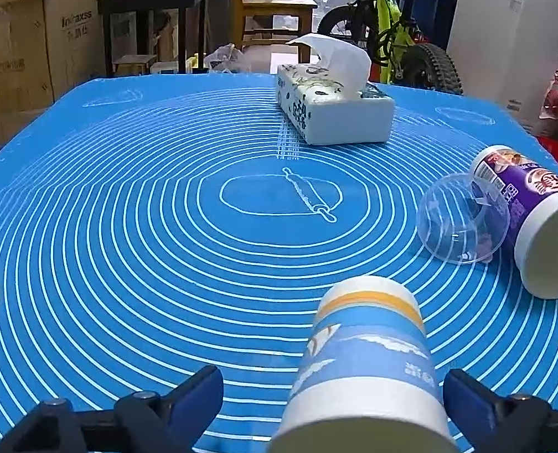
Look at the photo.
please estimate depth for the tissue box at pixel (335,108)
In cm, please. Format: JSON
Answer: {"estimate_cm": 37}
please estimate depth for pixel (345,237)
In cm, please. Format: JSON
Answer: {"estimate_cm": 28}
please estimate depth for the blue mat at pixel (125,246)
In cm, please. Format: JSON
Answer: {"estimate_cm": 27}
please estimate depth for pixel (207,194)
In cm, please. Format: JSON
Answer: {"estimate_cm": 32}
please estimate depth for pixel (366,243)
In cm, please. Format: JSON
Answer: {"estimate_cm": 28}
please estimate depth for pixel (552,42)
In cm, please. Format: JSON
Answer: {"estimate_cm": 105}
